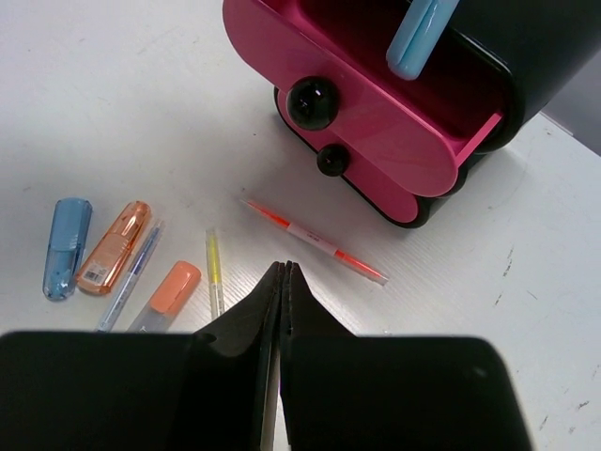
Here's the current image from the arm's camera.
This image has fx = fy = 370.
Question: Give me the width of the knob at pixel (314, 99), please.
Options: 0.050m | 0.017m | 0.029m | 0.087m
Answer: 0.029m

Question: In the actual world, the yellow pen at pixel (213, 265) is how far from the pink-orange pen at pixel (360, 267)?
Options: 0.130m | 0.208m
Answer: 0.130m

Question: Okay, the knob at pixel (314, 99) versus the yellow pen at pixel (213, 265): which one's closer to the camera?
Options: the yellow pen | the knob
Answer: the knob

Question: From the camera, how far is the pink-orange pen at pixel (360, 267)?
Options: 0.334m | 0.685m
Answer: 0.334m

